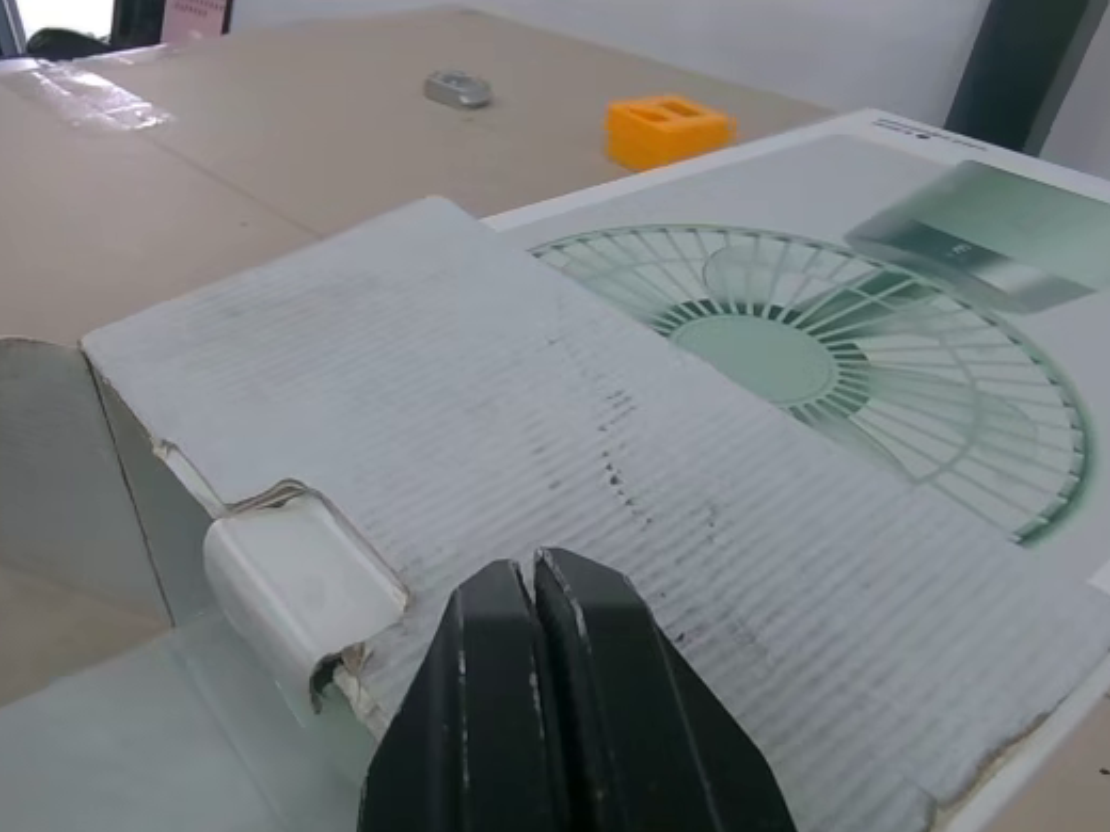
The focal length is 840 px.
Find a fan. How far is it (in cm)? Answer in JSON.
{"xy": [916, 378], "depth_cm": 14.7}
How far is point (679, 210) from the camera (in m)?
0.198
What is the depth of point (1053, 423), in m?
0.138
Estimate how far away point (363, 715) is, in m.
0.095
